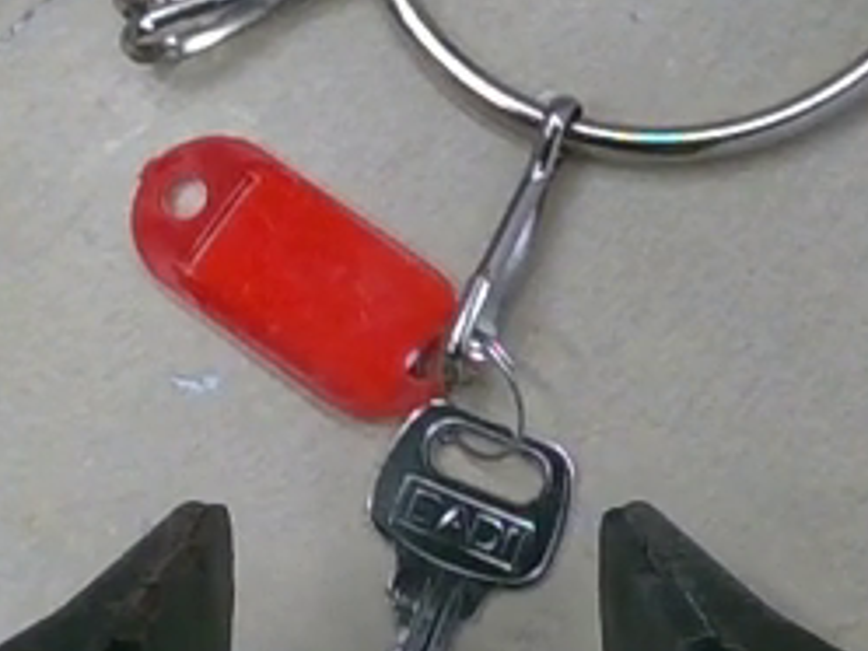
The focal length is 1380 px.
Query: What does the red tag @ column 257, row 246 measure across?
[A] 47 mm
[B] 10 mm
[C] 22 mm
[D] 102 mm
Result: [C]
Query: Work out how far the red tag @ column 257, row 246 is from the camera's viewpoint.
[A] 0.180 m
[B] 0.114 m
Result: [A]
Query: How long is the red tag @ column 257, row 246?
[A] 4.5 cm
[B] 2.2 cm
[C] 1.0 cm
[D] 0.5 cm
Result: [A]
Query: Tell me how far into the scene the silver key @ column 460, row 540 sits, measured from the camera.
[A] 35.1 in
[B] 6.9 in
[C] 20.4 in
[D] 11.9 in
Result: [B]
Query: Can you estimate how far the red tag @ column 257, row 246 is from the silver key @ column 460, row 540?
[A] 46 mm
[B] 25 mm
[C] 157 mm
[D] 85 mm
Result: [A]
